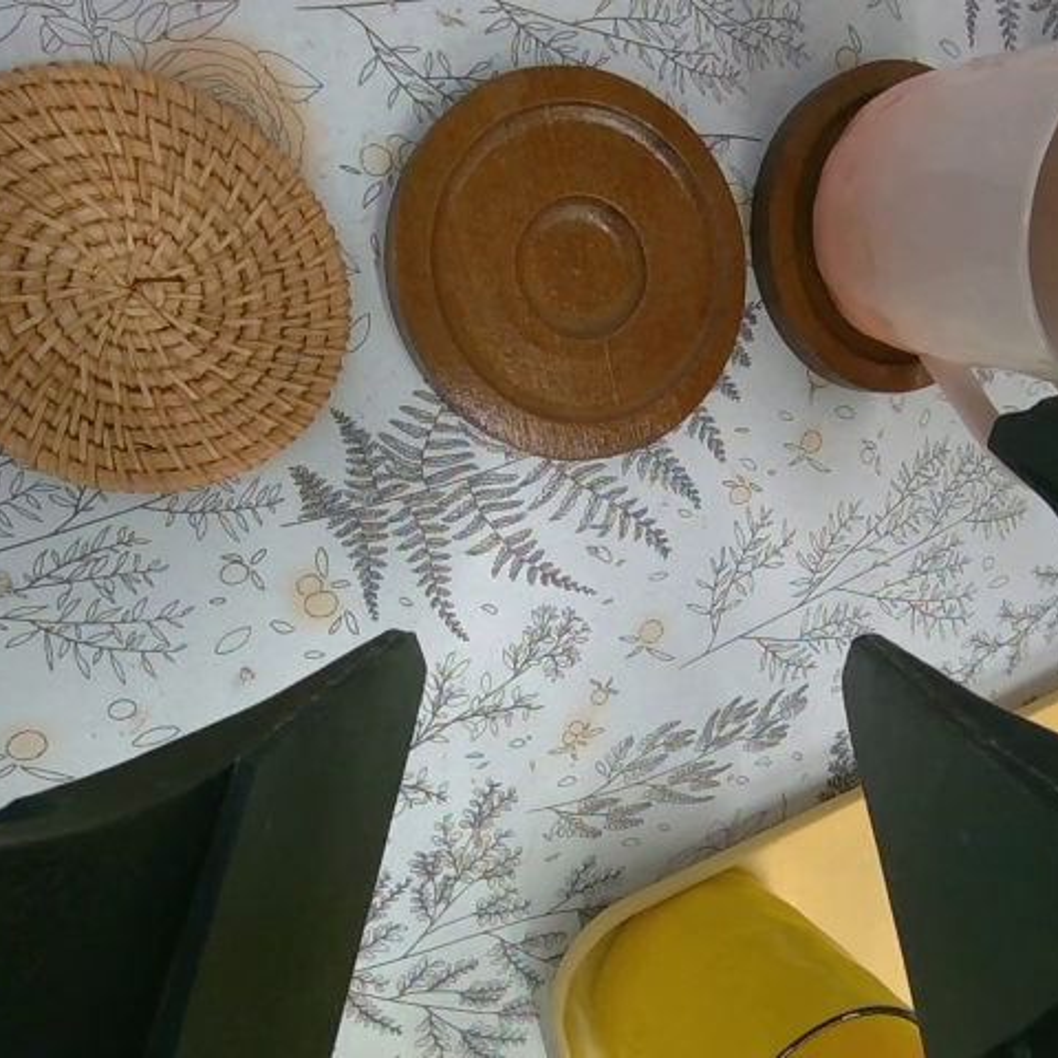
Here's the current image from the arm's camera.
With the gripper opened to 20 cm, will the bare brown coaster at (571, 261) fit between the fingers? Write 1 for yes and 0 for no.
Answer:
1
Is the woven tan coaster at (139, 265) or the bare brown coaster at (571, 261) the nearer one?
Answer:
woven tan coaster
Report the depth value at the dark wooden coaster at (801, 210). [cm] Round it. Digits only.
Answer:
27
